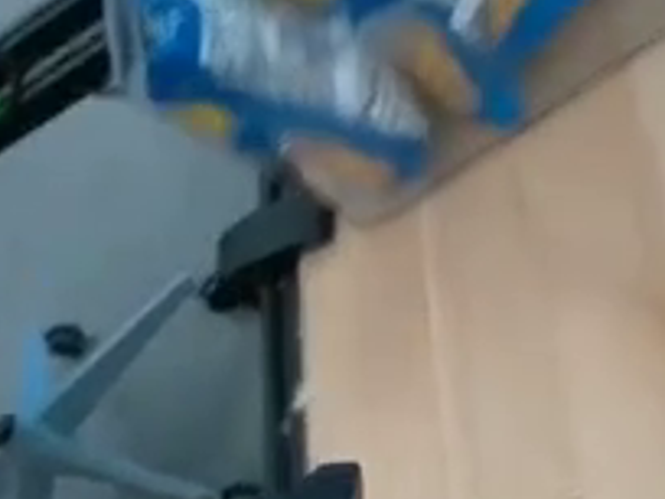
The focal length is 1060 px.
depth order the point at <27, 236> vs the point at <340, 370> - farther ... point at <27, 236>
line length the point at <216, 213> to the point at <44, 327> (centimetres) ... 44
Euclidean distance the point at <340, 370> to the point at <99, 285> (centimetres) ... 169
farther-by the point at <44, 327> vs the point at <415, 83> (centimetres) ... 168
the point at <330, 458> depth (centimetres) ... 38
